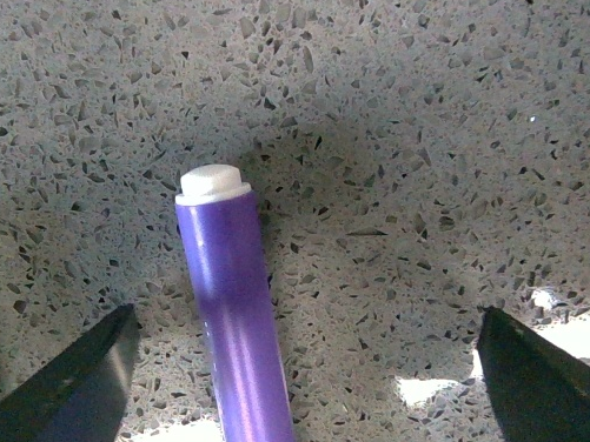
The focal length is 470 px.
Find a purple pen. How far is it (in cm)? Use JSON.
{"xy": [219, 226], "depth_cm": 8.8}
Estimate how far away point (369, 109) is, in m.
0.096
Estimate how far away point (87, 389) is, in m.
0.076
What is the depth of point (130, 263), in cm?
10.2
